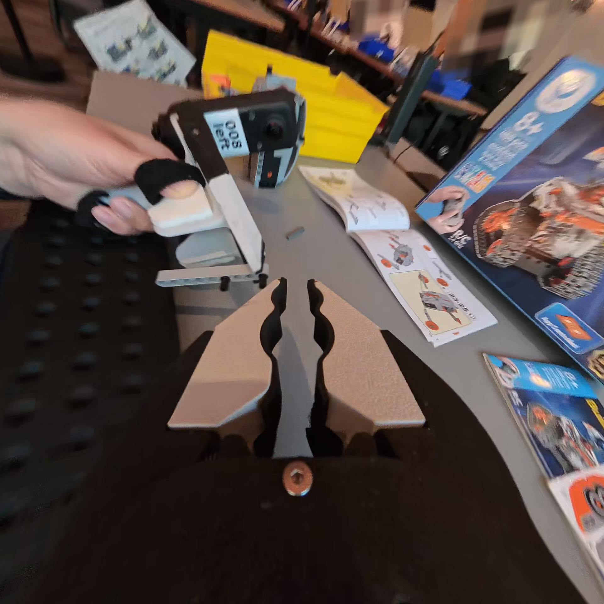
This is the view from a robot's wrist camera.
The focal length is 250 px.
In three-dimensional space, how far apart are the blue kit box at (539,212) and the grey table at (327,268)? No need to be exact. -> Approximately 26cm.
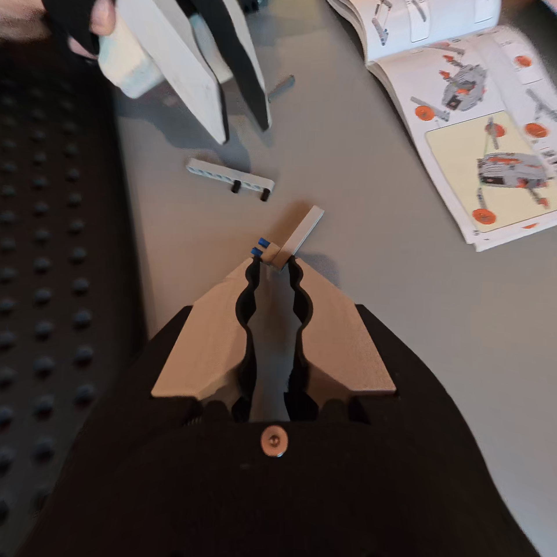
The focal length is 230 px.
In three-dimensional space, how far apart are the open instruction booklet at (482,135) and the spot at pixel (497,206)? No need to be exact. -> Approximately 6cm.
